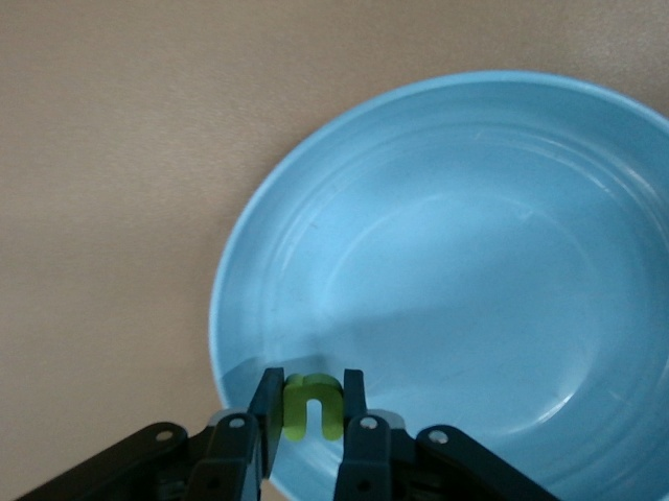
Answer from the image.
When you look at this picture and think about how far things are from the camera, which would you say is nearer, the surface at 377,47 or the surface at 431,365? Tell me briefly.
Looks like the surface at 377,47.
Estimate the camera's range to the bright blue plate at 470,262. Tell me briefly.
Around 16.2 centimetres.
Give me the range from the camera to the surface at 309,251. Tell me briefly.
Somewhere near 16.3 centimetres.
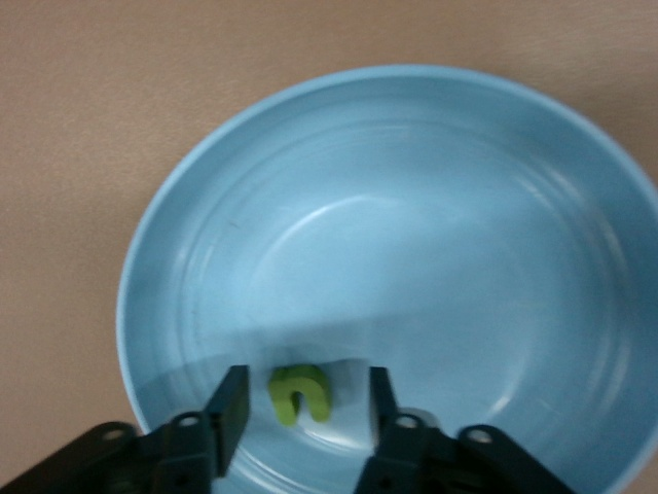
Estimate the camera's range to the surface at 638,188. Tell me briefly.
Around 11.9 centimetres.
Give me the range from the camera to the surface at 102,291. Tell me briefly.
Somewhere near 16.8 centimetres.
